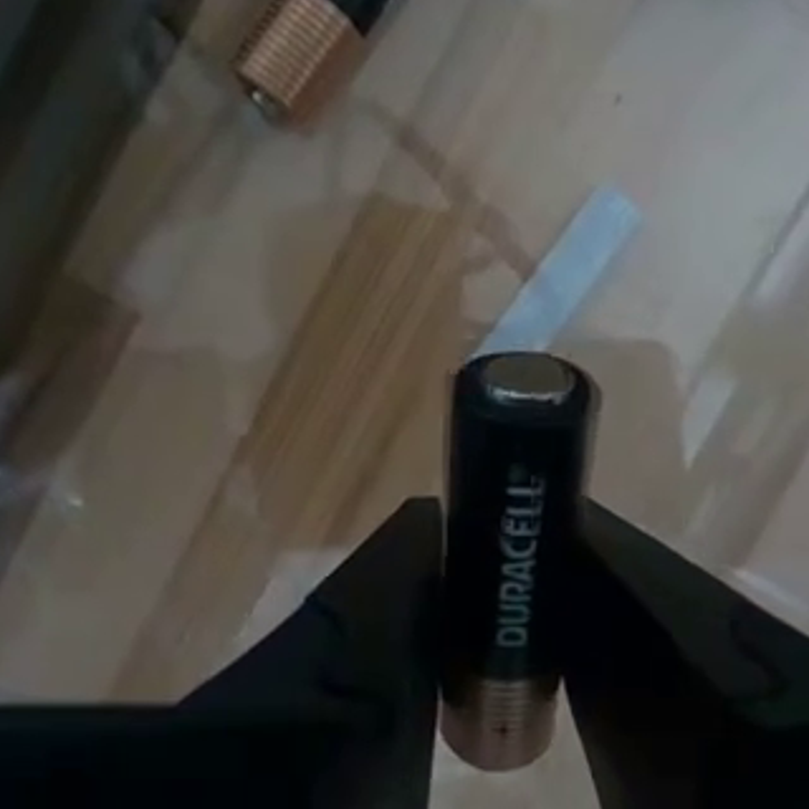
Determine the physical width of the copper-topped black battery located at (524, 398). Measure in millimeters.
~12 mm
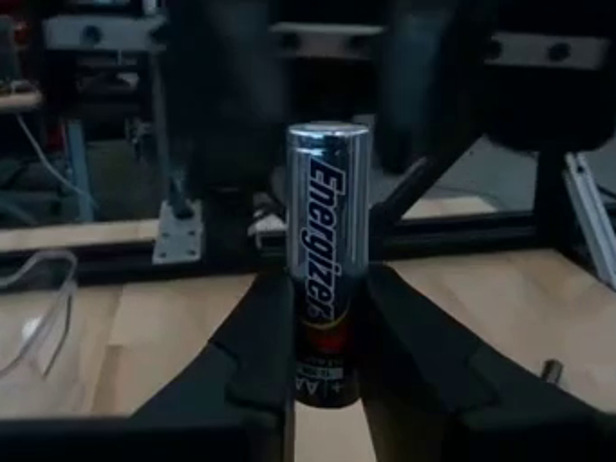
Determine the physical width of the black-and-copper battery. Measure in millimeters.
~13 mm
